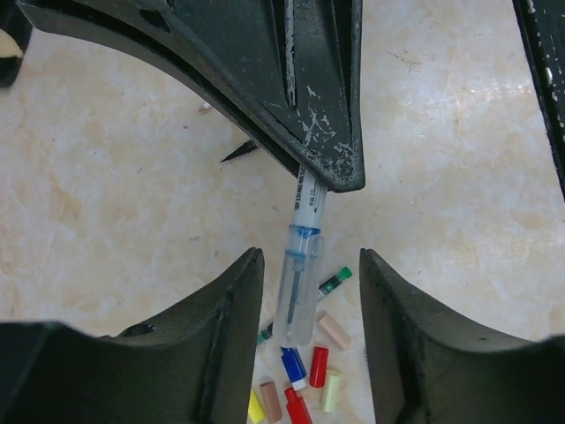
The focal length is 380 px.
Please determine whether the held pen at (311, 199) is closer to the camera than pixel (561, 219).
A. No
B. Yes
B. Yes
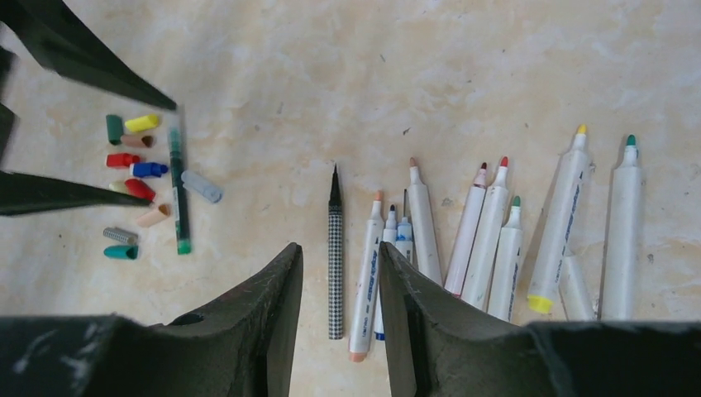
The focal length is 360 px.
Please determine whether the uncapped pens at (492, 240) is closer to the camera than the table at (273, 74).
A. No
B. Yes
B. Yes
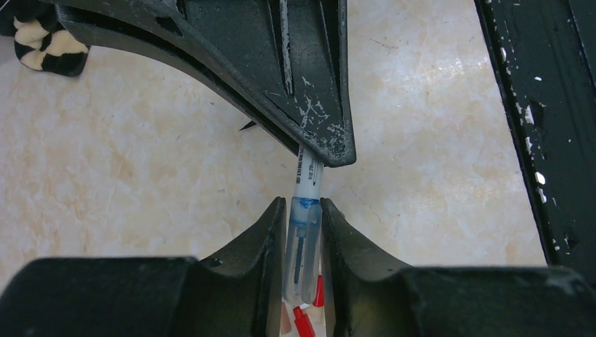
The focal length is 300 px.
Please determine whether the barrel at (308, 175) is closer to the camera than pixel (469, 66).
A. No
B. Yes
B. Yes
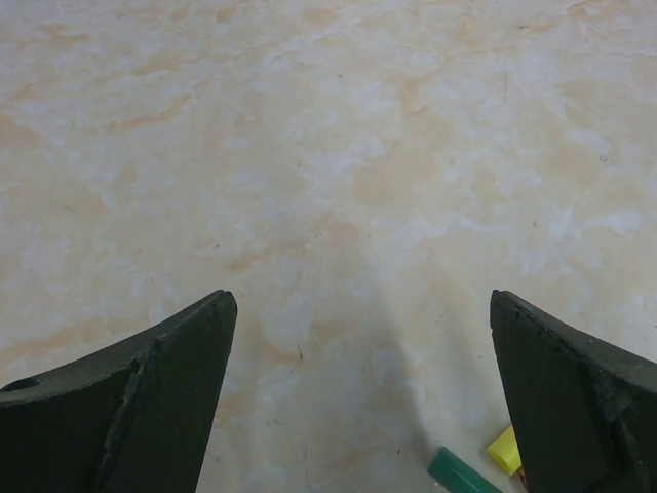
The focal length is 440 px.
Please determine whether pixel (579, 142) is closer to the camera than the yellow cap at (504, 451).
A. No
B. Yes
A. No
